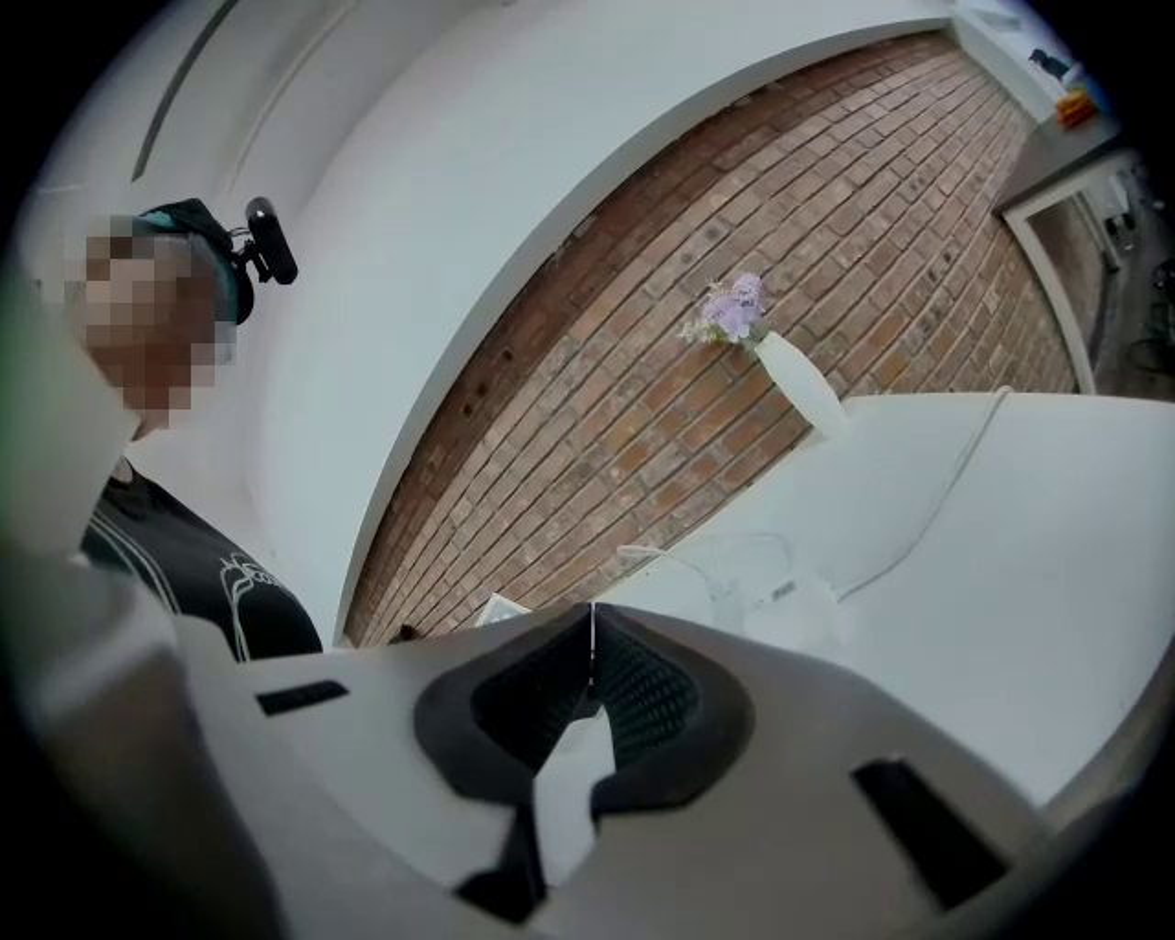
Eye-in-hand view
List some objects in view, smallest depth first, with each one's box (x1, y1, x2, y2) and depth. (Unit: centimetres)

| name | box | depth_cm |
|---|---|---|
| purple flower | [731, 274, 762, 314] | 36.9 |
| purple flower | [703, 294, 760, 341] | 38.8 |
| white vase | [755, 332, 848, 439] | 40.0 |

